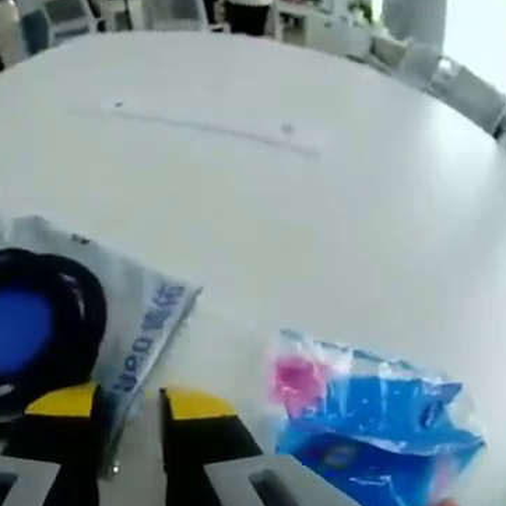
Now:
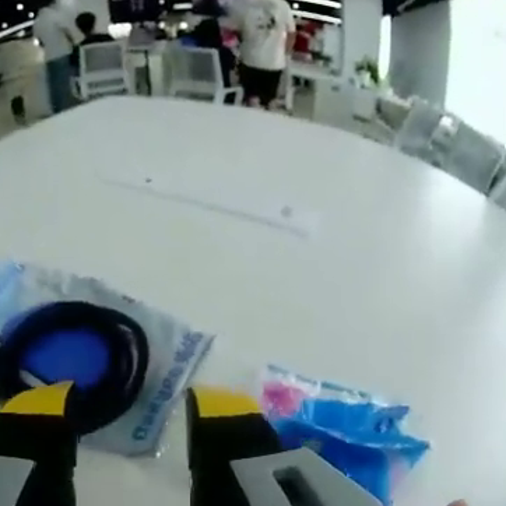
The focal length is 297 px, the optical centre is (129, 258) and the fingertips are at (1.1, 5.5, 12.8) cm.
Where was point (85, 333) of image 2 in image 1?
[26, 291]
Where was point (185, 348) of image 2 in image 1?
[159, 307]
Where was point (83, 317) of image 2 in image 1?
[21, 270]
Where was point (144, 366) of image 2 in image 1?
[100, 330]
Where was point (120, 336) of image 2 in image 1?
[64, 289]
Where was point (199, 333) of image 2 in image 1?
[179, 285]
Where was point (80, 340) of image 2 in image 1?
[20, 300]
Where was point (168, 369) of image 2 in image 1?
[135, 339]
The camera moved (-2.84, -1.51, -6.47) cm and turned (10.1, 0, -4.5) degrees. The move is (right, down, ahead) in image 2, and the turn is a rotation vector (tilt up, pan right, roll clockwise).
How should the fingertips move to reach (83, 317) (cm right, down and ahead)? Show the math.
Match in image 1: (21, 270)
Lens distortion: small
With the camera's turn undone = (21, 270) rotated by (-10.1, 0, 4.5) degrees = (16, 315)
Shift in x = 16 − 83 = -67 px
Pixels from centre = 16 − 129 = -113 px
Depth = (focal length × move right − pixels from centre × move ahead) ÷ shift = (297 × (-2.84) − (-113) × (-6.47)) ÷ (-67) = (-843.48 − 731.11) ÷ (-67) = -1574.59 ÷ (-67) = 23.5 cm
Right of the camera ≈ -3.8 cm
Down from the camera ≈ 4.8 cm
From the fingertips = (right, down, depth) − fingertips = (-3.8, 4.8, 23.5) − (1.1, 5.5, 12.8) = (-4.9, -0.7, 10.7) cm
Between the fingers? no
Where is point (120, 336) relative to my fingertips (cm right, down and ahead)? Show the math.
Match in image 1: (64, 289)
Lens distortion: small
With the camera's turn undone = (64, 289) rotated by (-10.1, 0, 4.5) degrees = (57, 338)
Shift in x = 57 − 120 = -63 px
Pixels from centre = 57 − 129 = -72 px
Depth = (focal length × move right − pixels from centre × move ahead) ÷ shift = (297 × (-2.84) − (-72) × (-6.47)) ÷ (-63) = (-843.48 − 465.84) ÷ (-63) = -1309.32 ÷ (-63) = 20.8 cm
Right of the camera = (x − centre x) × depth ÷ focal length = (120 − 129) × 20.8 ÷ 297 = -0.6 cm
Down from the camera = (y − centre y) × depth ÷ focal length = (336 − 258) × 20.8 ÷ 297 = 5.5 cm
From the fingertips = (right, down, depth) − fingertips = (-0.6, 5.5, 20.8) − (1.1, 5.5, 12.8) = (-1.7, 0.0, 8.0) cm
Between the fingers? no
